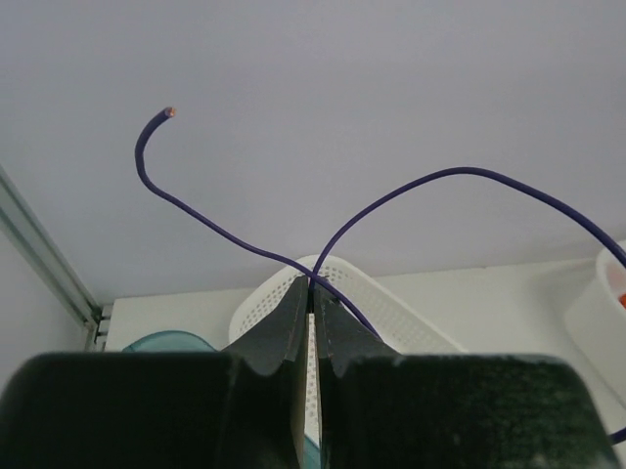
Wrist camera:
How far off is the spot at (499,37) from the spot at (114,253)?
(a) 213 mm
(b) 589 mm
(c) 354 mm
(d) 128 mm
b
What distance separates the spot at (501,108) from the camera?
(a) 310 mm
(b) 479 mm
b
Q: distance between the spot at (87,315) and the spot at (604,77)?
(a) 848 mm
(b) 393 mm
a
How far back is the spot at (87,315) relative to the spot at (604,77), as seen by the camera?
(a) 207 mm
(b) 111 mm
a
